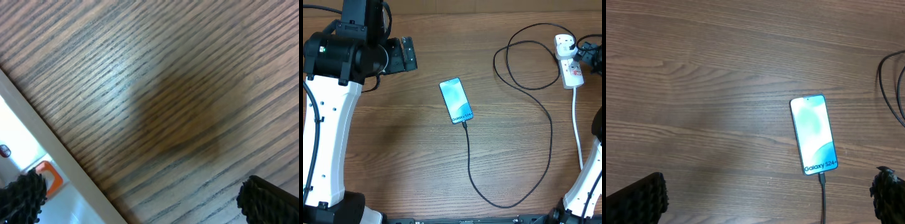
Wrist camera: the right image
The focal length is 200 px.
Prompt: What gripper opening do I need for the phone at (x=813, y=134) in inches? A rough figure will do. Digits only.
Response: 3

